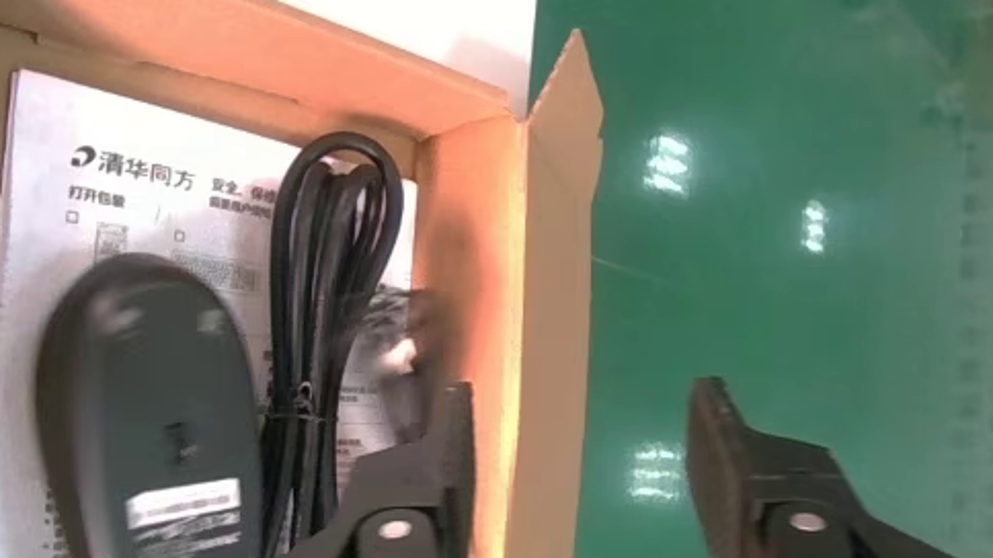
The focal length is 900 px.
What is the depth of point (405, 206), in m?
0.360
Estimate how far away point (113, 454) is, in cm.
25.7
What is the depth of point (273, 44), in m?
0.276
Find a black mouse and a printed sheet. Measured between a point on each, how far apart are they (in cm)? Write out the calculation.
Black mouse: pixel (148, 429), depth ≈ 26.4 cm
Printed sheet: pixel (64, 167), depth ≈ 26.6 cm
Offset across the image ≈ 8.3 cm
Depth offset = 26.6 − 26.4 = 0.2 cm
Total distance = √(offset across the image² + depth offset²) = √(8.3² + 0.2²) = 8.3 cm
